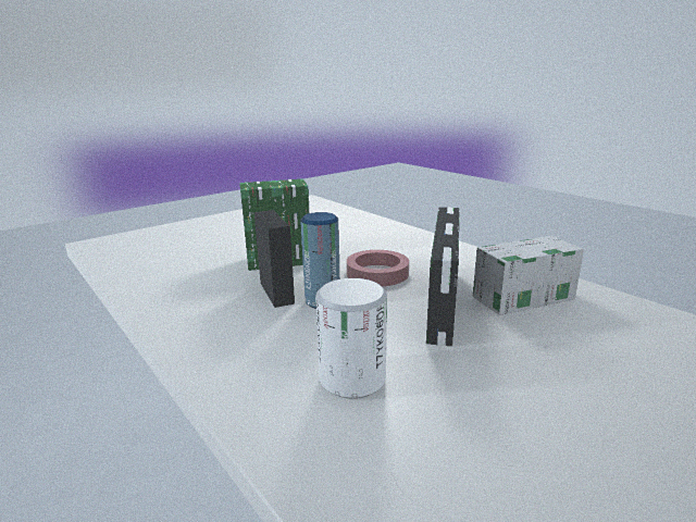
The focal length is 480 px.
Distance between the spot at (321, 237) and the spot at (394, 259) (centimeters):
21.6 centimetres
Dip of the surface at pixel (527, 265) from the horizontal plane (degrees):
90 deg
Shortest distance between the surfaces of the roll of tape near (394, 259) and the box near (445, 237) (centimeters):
4.2 centimetres
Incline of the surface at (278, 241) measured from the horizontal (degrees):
90 deg
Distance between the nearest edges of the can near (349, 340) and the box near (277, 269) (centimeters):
17.1 centimetres
